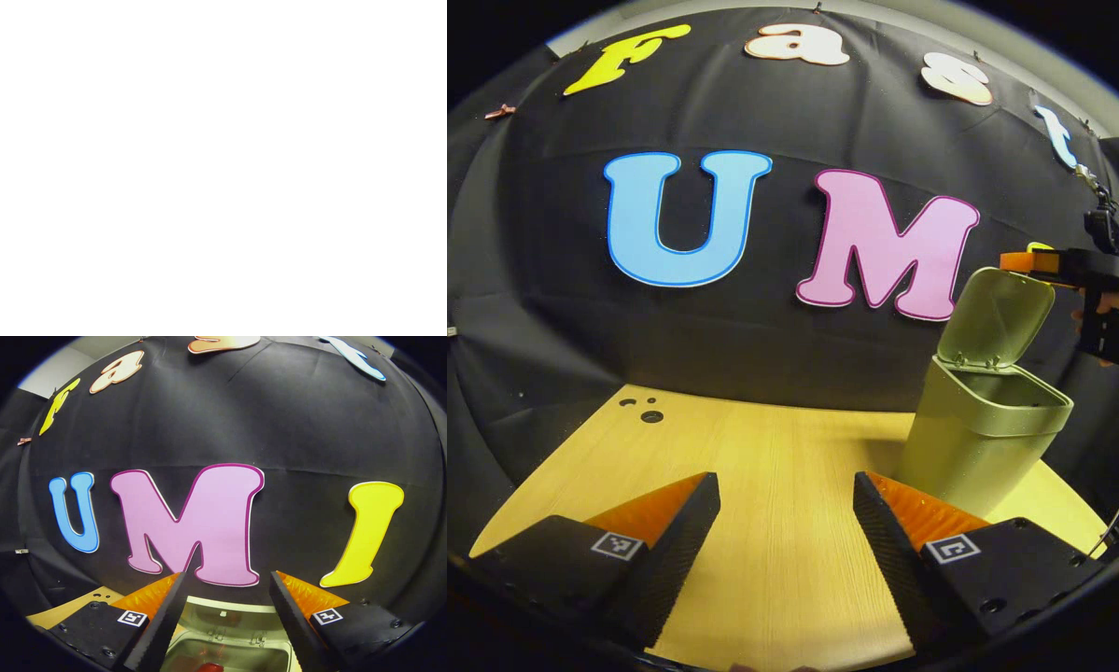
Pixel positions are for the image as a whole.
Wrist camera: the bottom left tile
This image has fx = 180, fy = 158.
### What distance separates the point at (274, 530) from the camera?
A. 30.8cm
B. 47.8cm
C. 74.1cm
A. 30.8cm

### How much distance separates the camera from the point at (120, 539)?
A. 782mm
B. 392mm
B. 392mm

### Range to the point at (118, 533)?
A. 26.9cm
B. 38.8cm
B. 38.8cm

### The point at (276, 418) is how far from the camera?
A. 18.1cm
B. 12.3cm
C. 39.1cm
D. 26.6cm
D. 26.6cm

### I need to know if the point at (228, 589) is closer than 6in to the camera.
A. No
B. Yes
A. No

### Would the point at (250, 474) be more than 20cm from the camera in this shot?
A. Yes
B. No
A. Yes

